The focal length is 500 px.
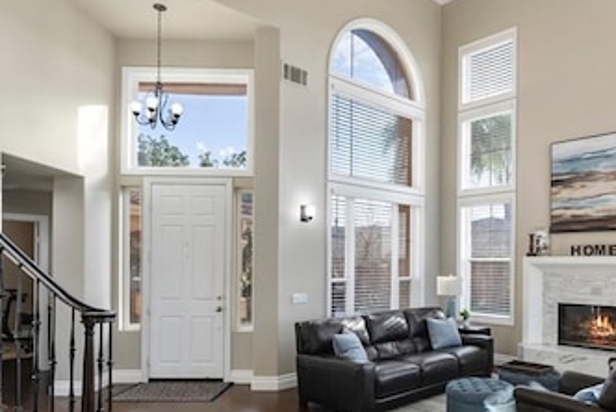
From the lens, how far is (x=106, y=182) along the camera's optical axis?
254 inches

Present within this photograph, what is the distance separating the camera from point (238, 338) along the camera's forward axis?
6.21 meters

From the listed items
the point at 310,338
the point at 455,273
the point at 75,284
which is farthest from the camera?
the point at 455,273

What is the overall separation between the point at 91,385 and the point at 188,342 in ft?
9.79

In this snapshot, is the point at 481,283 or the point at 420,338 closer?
the point at 420,338

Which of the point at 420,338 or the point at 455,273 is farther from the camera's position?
the point at 455,273

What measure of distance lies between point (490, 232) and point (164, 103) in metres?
4.72

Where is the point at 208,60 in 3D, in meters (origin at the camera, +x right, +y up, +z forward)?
(-1.17, 1.76, 6.76)

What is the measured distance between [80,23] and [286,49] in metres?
2.23

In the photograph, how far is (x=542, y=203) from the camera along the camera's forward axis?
6.35m

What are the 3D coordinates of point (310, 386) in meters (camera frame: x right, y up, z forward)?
(0.04, -1.83, 4.85)

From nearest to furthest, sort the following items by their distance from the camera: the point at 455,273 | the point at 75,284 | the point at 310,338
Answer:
1. the point at 310,338
2. the point at 75,284
3. the point at 455,273

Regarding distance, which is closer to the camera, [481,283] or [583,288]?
[583,288]

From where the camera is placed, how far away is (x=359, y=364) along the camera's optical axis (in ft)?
14.7

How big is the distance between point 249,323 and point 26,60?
3.52m

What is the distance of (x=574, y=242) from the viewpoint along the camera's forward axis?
593 centimetres

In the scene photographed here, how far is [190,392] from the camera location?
18.4ft

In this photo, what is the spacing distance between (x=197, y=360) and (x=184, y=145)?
2.67m

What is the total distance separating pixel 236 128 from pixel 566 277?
183 inches

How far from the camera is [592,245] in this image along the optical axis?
5722 millimetres

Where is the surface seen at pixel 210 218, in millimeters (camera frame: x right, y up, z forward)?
(-1151, -193, 6403)

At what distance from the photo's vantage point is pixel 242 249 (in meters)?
6.41

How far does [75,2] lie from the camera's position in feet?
20.0
